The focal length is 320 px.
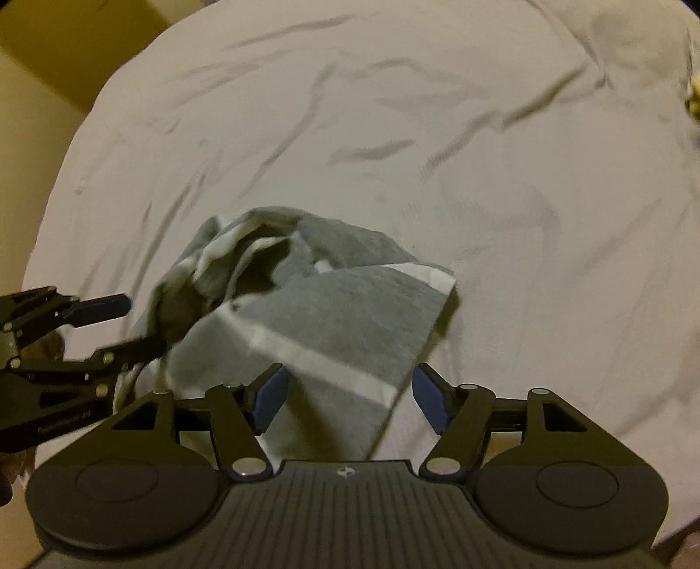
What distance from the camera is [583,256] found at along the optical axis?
189 millimetres

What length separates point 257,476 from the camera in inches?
2.13

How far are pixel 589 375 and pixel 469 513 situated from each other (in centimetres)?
18.9

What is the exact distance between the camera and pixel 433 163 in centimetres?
25.7

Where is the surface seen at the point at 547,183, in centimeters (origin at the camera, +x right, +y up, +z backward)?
(16.5, 9.4, -21.4)

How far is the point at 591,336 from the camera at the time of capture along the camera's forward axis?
0.173 metres

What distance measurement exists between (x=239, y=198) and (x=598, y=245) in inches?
13.24

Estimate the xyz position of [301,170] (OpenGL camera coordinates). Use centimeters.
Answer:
(-4.1, 12.8, -30.5)

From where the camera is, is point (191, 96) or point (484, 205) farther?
point (191, 96)

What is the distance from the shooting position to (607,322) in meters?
0.171

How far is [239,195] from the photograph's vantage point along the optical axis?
32.6 cm

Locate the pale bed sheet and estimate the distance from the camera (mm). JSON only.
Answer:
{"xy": [502, 184], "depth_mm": 228}

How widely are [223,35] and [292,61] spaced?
0.289 meters

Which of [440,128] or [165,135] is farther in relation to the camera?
[165,135]

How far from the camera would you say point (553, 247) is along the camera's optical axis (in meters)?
0.200

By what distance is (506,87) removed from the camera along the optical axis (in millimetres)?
254

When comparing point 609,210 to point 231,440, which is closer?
point 231,440

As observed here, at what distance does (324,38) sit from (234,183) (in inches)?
10.85
